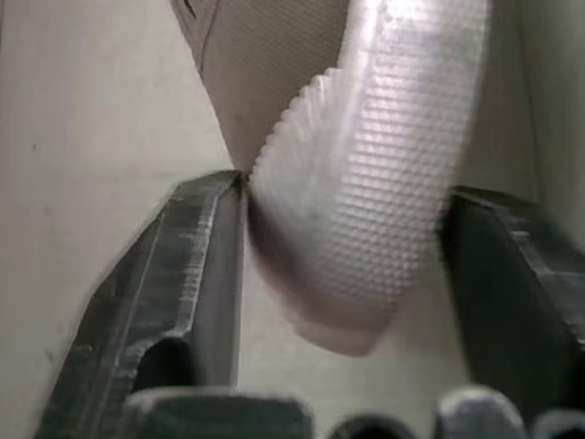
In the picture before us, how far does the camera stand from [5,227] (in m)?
0.202

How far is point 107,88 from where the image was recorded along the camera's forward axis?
20.2cm

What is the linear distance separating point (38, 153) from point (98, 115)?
2.4 cm

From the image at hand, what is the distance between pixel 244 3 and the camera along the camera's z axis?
9.7cm

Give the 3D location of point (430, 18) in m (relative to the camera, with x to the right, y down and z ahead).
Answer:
(0.018, -0.026, 0.078)

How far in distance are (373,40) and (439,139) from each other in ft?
0.051

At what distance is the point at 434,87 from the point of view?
0.078 m

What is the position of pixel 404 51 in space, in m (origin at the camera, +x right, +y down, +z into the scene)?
(0.014, -0.021, 0.077)

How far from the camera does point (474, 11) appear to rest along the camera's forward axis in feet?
0.259

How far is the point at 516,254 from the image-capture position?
0.072 metres

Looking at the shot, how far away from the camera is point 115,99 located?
20.0 cm

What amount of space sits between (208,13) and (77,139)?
0.368ft

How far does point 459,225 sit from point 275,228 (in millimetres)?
25

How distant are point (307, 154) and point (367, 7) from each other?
0.021 meters

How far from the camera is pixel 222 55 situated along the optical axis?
0.104 m

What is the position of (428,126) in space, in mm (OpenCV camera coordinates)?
(18, -12, 79)

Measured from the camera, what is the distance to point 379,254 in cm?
8.3
